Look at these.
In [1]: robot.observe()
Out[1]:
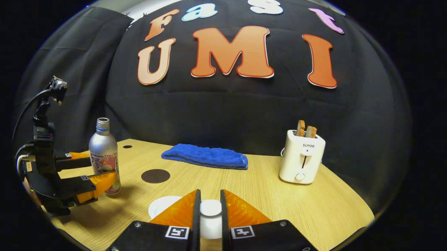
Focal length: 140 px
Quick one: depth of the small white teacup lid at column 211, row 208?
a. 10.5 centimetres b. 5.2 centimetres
a
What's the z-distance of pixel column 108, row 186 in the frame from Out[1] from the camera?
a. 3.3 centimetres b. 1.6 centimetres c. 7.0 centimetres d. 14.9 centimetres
d
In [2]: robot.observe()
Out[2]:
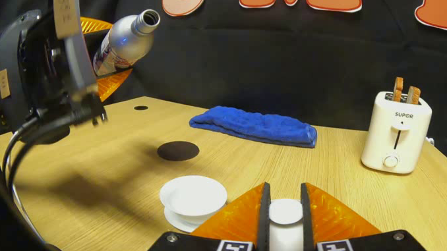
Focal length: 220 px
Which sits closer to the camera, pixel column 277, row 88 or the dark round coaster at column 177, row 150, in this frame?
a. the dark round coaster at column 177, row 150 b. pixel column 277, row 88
a
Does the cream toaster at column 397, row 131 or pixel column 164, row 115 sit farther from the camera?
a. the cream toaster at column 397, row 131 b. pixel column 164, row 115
b
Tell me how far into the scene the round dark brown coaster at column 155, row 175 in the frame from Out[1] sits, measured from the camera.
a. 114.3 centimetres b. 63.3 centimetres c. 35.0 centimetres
c
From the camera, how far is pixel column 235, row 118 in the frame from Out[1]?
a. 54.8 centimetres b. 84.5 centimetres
a
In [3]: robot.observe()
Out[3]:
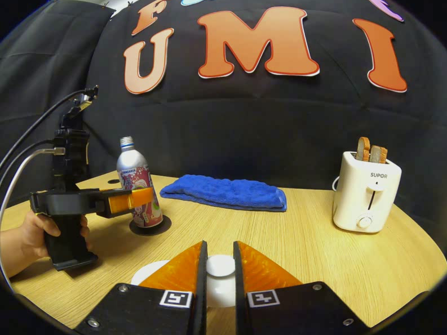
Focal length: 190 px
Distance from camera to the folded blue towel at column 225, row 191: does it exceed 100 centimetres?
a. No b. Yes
a
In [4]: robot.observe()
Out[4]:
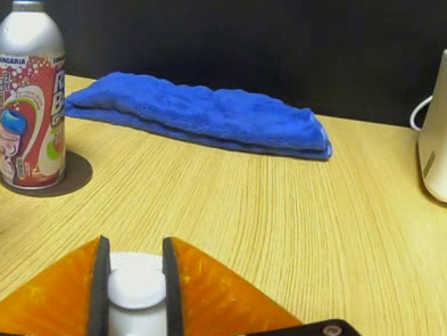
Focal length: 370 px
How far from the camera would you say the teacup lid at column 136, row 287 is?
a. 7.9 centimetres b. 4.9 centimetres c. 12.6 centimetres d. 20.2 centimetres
c
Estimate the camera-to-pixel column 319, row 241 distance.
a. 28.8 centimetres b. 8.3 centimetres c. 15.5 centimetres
a
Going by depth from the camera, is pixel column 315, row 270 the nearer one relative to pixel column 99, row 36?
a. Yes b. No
a
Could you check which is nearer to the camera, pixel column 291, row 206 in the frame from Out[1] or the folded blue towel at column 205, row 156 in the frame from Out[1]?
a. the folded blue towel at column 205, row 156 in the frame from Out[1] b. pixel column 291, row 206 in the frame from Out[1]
b
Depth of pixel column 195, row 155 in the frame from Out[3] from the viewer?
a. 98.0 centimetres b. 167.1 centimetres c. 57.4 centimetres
c
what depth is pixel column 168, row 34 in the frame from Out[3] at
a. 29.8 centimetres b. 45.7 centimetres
b
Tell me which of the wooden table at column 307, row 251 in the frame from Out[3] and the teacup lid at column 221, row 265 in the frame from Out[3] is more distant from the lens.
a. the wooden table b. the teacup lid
a
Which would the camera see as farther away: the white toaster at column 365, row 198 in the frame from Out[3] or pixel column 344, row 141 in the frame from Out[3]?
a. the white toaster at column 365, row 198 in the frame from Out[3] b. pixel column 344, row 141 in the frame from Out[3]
b
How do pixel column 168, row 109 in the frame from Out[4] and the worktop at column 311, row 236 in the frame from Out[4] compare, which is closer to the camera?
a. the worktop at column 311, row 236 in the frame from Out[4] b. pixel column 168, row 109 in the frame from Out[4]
a
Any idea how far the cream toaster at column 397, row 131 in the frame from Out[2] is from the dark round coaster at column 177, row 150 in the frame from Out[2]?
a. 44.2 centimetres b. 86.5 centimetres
a
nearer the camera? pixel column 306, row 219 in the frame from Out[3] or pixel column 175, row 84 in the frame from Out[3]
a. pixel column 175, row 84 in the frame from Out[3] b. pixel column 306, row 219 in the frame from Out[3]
b
